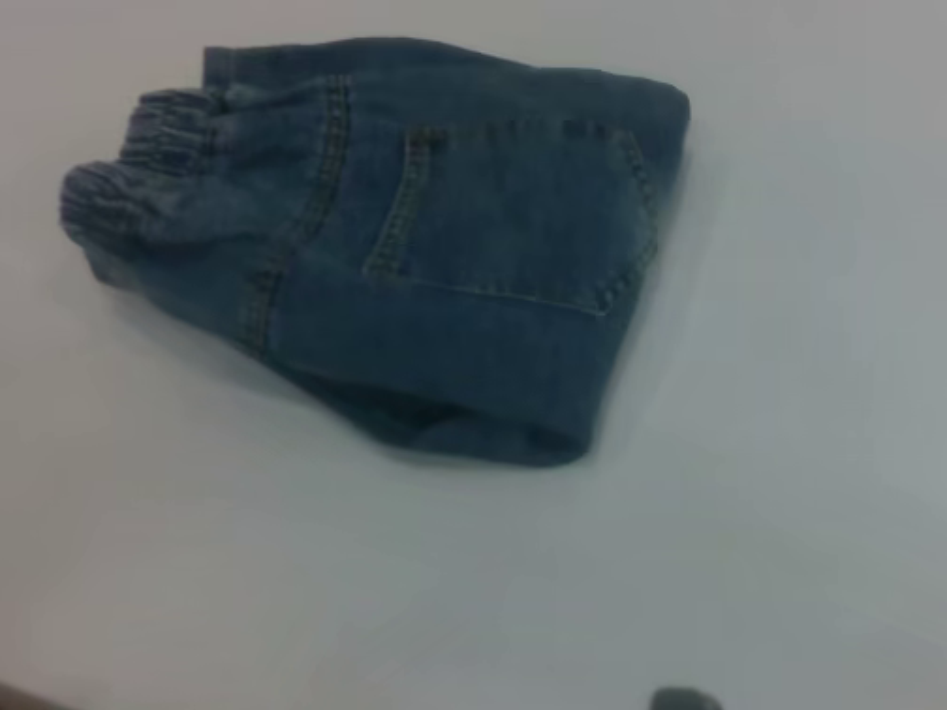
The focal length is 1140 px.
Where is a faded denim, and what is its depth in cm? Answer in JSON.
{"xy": [416, 224], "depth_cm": 51.7}
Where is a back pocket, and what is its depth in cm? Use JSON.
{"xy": [532, 207], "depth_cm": 53.0}
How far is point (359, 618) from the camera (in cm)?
46.1
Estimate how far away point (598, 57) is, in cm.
66.9
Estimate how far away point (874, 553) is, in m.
0.473
